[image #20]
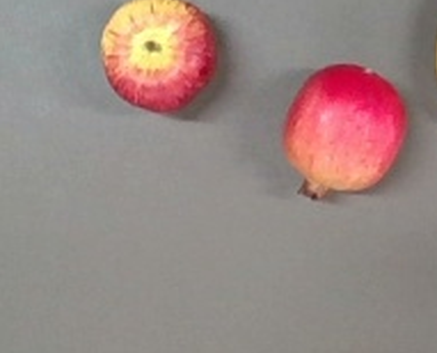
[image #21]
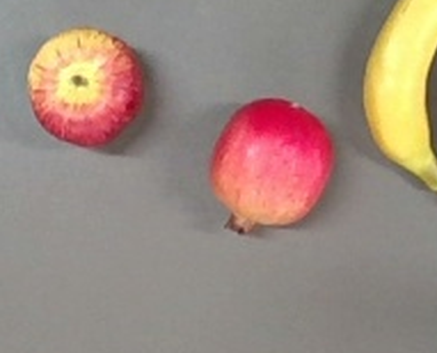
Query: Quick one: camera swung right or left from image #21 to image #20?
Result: left
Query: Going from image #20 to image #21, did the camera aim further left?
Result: no
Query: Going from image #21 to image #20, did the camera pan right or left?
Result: left
